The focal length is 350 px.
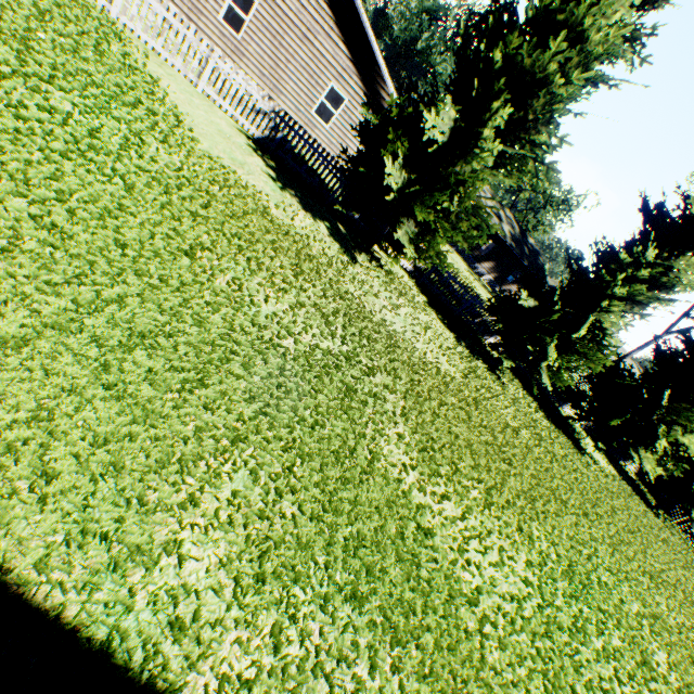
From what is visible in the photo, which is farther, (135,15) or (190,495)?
(135,15)

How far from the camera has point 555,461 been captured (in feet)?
39.6

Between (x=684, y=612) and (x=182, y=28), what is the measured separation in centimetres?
2347

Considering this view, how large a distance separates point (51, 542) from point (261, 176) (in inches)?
369

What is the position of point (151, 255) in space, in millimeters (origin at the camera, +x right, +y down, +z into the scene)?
(-2503, -1172, 4438)

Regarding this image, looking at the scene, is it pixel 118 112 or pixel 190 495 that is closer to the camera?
pixel 190 495

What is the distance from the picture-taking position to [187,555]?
269cm

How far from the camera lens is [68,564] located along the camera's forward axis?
2225mm

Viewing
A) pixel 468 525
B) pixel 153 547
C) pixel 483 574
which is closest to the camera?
pixel 153 547

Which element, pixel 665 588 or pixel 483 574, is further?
pixel 665 588

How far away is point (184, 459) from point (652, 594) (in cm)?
1429

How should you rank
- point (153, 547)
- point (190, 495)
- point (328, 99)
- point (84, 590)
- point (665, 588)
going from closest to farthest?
point (84, 590)
point (153, 547)
point (190, 495)
point (665, 588)
point (328, 99)

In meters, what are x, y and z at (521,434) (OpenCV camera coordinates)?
(5.66, 2.84, 11.28)

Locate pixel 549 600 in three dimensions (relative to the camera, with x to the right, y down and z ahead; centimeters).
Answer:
(348, 436, 597)

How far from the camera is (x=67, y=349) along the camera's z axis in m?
3.00

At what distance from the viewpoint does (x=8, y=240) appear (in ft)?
10.8

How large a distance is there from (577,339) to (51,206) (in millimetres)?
14134

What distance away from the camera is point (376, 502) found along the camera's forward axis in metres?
4.50

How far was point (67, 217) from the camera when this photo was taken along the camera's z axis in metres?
3.96

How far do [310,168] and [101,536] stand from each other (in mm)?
11779

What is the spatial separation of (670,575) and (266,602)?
58.6ft

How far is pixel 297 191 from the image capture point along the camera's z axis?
10.9 m

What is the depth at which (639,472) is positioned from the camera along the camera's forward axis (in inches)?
974
